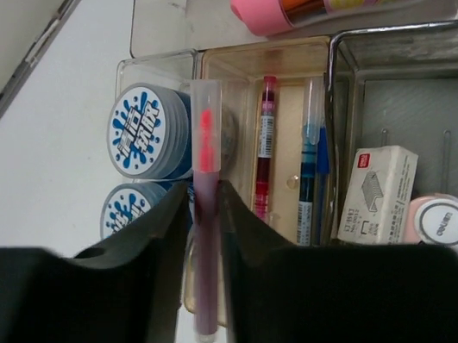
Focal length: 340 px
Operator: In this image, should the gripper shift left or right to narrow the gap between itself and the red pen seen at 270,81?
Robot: Right
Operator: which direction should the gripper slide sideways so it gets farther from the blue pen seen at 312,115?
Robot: Left
